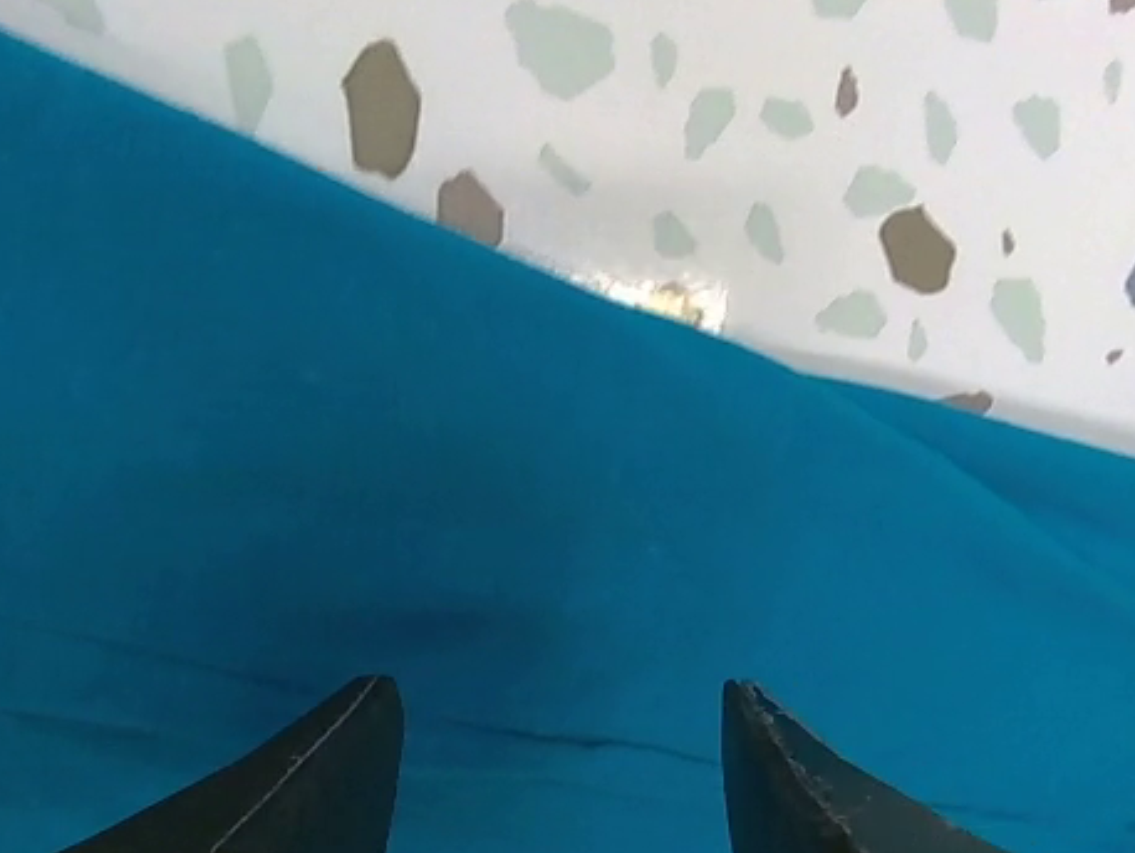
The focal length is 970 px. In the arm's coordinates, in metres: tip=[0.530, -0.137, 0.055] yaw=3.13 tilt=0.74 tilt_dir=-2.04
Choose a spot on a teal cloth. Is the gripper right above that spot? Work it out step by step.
Teal cloth: at (184, 440)
Going straight down, the gripper lands at: (495, 636)
Gap right in the picture ≈ -0.050 m
Gap up in the picture ≈ 0.038 m
Picture right, in the arm's axes = (cos(yaw), sin(yaw)) = (cos(3.13), sin(3.13)) = (-1.000, 0.012)
Picture up, in the arm's axes = (-sin(yaw), cos(yaw)) = (-0.012, -1.000)
Move = gap right × picture right + gap up × picture up = -0.050 × (-1.000, 0.012) + 0.038 × (-0.012, -1.000) = (0.050, -0.039) m
Goal = tip + move = (0.530, -0.137) + (0.050, -0.039) = (0.580, -0.176) m
Distance to move = √(0.050² + (-0.039)²) = 0.063 m
Lined up (within 0.02 m)? 0.063 ≥ 0.02, so no
